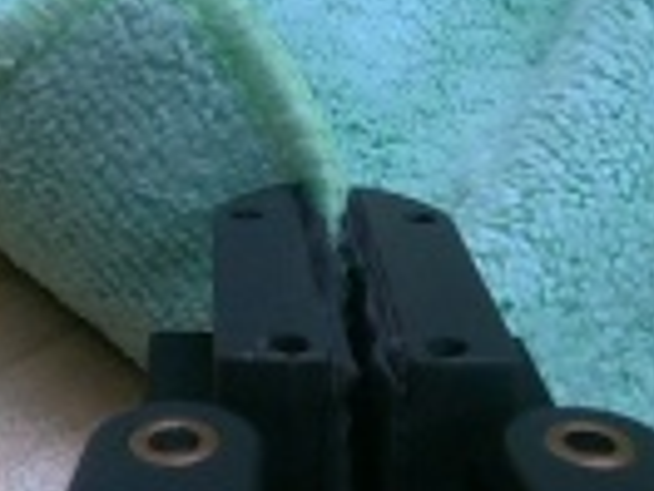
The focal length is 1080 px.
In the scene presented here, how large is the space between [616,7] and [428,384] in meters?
0.118

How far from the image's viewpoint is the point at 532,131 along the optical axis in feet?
0.536

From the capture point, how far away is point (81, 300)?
12.3 cm

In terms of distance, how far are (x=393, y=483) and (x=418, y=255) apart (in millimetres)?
25

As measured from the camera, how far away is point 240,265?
0.097m

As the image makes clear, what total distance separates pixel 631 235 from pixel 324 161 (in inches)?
2.42

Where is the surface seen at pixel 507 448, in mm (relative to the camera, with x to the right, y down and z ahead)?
(12, 14, 75)

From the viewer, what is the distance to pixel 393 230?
0.106 metres

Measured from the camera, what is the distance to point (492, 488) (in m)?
0.077

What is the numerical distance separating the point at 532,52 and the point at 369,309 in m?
0.102

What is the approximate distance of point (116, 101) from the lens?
0.360 ft

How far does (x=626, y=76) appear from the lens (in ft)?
0.568

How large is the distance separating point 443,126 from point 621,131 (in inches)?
1.06

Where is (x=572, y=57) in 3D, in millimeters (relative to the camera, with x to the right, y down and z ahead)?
(39, -30, 175)

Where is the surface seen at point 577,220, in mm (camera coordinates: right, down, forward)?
(35, -3, 153)

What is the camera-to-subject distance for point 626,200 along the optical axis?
0.162 m

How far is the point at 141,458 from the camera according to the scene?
0.073 m
